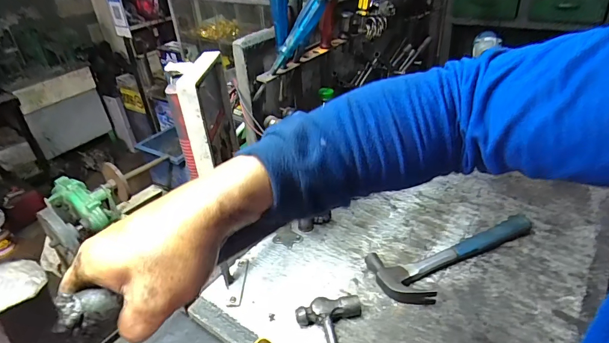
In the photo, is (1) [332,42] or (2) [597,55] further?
(1) [332,42]

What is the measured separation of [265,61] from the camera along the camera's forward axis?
64.9 centimetres

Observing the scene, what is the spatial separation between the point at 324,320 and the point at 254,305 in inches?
5.21

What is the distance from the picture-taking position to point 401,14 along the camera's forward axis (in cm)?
97.6

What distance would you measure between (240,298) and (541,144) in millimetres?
560

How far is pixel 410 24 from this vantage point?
3.348ft

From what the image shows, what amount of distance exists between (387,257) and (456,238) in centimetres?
15.4

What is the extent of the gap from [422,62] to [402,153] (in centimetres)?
74.5

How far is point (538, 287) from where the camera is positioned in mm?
668

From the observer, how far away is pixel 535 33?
5.765 ft

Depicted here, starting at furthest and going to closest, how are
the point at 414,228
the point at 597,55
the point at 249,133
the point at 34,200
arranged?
the point at 34,200 > the point at 414,228 > the point at 249,133 > the point at 597,55

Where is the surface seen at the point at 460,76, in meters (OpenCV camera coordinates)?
(0.127, -0.078, 0.315)

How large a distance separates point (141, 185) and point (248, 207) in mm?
987

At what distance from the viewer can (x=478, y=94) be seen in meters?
0.299

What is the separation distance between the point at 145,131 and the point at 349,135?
1669 millimetres

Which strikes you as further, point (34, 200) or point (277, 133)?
point (34, 200)

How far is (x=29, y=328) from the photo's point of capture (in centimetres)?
22.5

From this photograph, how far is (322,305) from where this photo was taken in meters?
0.630

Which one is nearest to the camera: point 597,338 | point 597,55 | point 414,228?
point 597,55

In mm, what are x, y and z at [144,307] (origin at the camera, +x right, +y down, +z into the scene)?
(-102, 87, 247)

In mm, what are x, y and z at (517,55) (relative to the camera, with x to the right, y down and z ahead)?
(163, -89, 296)

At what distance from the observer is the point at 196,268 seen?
0.859 ft

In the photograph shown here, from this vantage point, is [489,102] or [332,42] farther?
[332,42]
